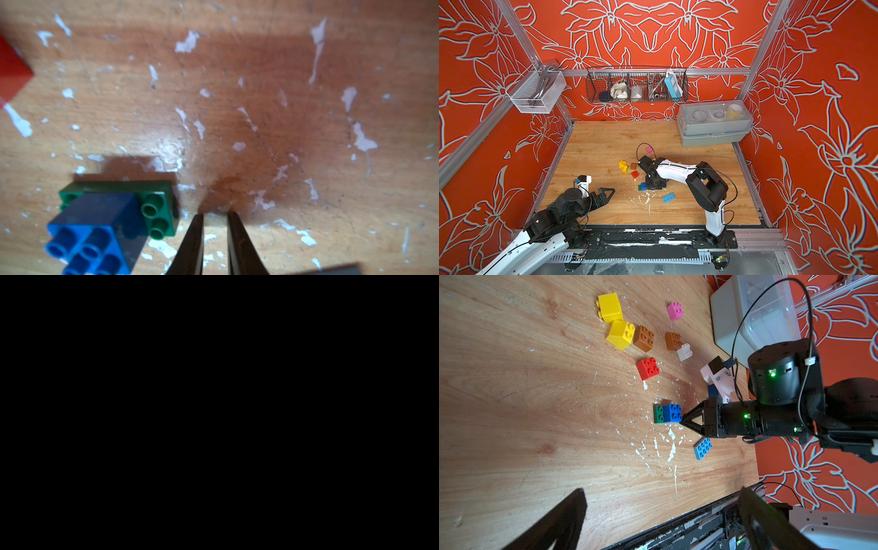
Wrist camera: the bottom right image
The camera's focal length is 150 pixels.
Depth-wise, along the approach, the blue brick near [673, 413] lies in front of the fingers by 19.9cm.
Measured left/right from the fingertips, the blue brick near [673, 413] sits 2.4cm right.
